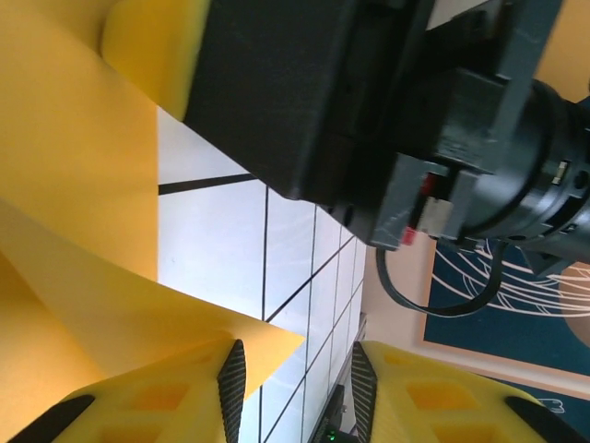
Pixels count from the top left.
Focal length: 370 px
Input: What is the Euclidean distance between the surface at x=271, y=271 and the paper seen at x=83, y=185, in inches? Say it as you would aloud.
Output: Six inches
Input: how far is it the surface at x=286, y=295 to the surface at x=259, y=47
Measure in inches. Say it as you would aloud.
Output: Eight inches
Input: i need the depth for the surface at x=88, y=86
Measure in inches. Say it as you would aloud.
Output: Four inches
